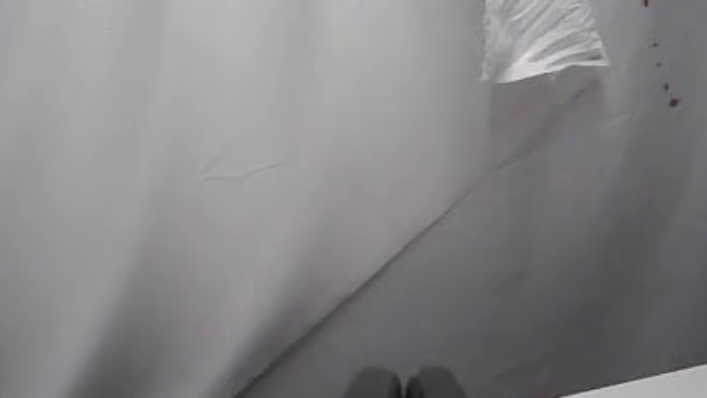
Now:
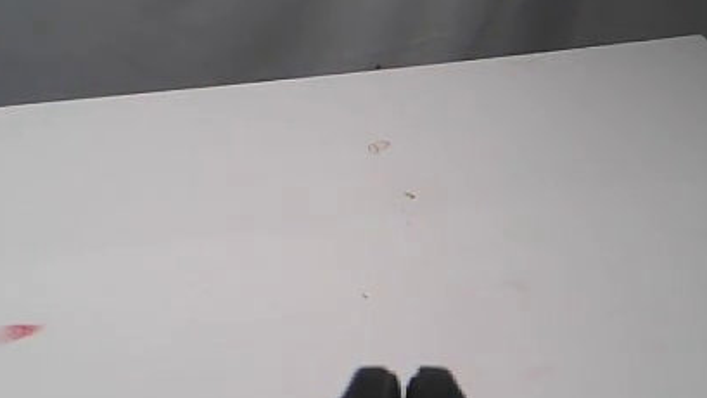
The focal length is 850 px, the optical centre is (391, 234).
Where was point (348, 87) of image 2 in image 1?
[704, 384]
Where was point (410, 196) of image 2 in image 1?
out of view
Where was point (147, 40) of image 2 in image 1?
[492, 321]
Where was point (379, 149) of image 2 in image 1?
out of view
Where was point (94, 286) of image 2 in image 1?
out of view
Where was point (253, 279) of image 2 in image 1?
out of view
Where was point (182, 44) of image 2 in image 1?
[523, 318]
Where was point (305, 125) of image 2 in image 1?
out of view
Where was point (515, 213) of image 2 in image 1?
out of view
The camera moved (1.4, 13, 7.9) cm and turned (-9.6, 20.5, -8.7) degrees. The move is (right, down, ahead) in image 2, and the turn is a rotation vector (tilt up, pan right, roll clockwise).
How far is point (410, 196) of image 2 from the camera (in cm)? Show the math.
In image 1: out of view, so can't triangulate
Estimated depth ≈ 52.0 cm
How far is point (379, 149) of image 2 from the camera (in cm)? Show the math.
In image 1: out of view, so can't triangulate
Estimated depth ≈ 57.3 cm
